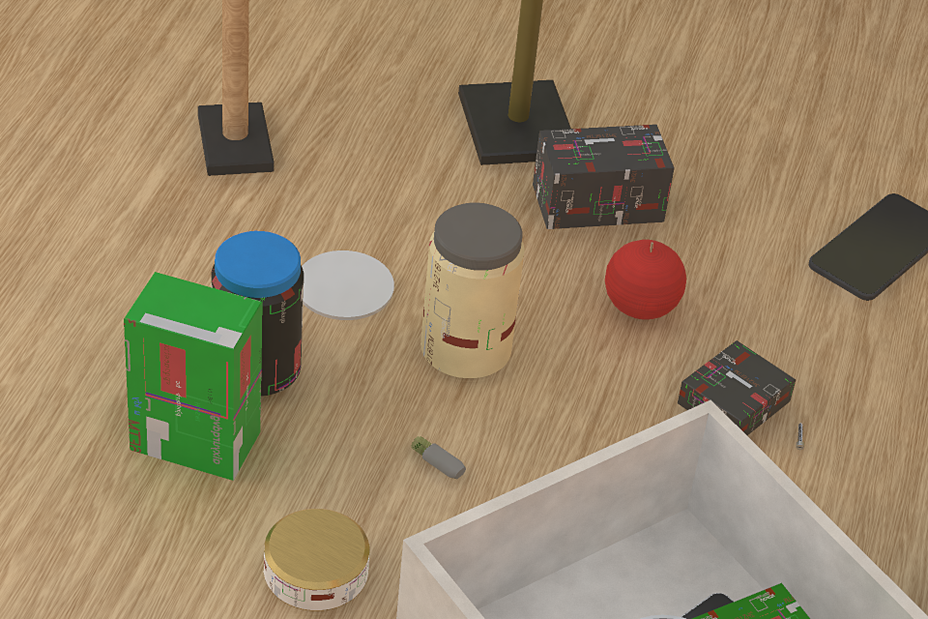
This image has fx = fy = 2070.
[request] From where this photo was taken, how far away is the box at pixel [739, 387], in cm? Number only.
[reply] 184
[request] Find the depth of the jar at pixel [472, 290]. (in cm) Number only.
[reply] 178
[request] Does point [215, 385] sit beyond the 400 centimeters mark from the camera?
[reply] no
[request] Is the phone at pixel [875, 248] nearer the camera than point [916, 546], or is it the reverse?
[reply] point [916, 546]
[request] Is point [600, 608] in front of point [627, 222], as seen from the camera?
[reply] yes
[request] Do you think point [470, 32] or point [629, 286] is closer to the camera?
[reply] point [629, 286]
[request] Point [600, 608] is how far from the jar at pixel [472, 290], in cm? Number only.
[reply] 30
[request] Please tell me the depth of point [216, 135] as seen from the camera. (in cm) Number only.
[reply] 207
